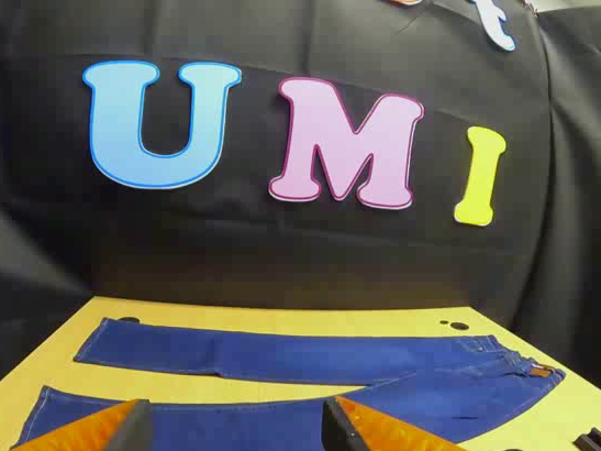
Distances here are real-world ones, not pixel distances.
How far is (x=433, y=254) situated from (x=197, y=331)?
648 millimetres

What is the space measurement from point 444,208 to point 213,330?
0.67 m

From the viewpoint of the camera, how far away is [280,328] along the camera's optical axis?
77.3 cm

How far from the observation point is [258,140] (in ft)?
2.44

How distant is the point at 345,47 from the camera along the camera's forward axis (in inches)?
28.44

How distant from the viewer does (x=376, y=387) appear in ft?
1.81

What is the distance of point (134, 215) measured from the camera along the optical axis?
722mm

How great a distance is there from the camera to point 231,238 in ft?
2.59

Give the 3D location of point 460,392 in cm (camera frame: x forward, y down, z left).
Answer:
(53.4, 33.4, -31.1)

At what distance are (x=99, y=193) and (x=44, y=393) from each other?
50.0 cm

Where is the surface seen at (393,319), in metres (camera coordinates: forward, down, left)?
(0.891, 0.279, -0.257)

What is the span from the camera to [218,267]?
0.80 meters

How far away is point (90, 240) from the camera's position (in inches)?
27.95

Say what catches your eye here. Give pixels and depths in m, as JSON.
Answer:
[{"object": "black cloth wall", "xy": [241, 205], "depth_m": 0.772}]

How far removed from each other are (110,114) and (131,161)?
0.424 feet
